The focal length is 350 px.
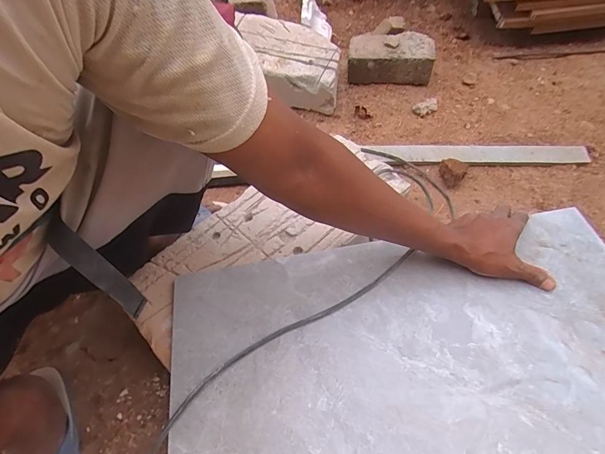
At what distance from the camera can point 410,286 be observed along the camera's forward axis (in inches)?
18.48

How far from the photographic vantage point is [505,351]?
416 mm

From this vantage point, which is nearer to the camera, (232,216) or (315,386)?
(315,386)

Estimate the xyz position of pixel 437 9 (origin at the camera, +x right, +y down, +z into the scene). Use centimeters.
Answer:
(41.3, -66.7, 108.2)

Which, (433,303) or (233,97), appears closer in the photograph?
(233,97)

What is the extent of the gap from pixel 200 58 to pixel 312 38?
0.74 m

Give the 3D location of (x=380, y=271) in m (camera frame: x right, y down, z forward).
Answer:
(0.107, 0.061, 0.482)

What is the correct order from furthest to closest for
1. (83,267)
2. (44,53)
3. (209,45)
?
1. (83,267)
2. (209,45)
3. (44,53)

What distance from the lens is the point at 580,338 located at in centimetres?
42.0

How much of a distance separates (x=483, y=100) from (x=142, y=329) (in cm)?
91.4

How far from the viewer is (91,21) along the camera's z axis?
0.17 metres

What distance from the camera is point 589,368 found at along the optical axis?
1.314 feet

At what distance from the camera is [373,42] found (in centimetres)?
88.4

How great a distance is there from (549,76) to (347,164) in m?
0.88

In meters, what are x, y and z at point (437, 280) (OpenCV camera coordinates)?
(0.182, 0.072, 0.476)

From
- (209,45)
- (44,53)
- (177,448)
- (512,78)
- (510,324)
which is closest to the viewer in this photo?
(44,53)

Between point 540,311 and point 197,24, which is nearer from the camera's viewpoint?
point 197,24

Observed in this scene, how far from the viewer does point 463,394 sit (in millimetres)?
392

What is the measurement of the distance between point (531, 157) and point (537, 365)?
0.52 meters

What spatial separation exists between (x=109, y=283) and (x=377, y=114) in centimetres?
71.6

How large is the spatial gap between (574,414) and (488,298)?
14.2 centimetres

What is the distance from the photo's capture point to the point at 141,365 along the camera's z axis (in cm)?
53.9

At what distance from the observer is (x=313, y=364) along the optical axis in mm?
417
